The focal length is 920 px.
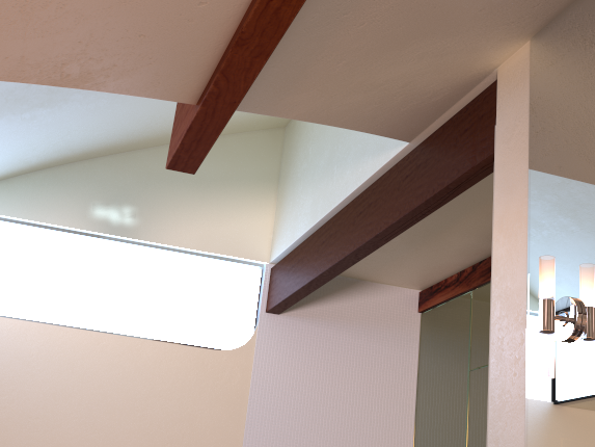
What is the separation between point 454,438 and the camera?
516 centimetres

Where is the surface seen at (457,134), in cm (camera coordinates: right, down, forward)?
(60, -33, 350)

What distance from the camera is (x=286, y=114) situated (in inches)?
122

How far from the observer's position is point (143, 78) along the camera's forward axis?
7.96 feet

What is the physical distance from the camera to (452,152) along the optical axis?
3510mm

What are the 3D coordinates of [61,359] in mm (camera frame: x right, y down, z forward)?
(-1331, 766, 5134)

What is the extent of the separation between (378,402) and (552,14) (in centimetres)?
326

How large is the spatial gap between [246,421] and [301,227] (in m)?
1.19

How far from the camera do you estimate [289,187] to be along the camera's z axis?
569cm

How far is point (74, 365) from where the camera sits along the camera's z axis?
203 inches

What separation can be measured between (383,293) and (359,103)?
286 centimetres

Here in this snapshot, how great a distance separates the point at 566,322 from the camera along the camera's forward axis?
2.45 metres

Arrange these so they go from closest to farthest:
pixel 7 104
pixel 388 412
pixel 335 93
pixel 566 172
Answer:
pixel 566 172, pixel 335 93, pixel 7 104, pixel 388 412

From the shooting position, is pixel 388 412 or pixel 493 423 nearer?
pixel 493 423

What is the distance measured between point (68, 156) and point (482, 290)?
2.53m

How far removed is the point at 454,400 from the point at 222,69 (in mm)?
3338

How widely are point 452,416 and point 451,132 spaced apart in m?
2.24

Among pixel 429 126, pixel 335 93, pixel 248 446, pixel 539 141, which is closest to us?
pixel 539 141

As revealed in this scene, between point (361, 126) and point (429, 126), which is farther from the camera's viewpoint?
point (429, 126)

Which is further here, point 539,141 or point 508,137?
point 508,137

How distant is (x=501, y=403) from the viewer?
8.97 feet

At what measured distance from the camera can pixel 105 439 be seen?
5074 mm

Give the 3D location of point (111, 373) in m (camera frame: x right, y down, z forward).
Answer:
(-1.06, 0.86, 5.20)
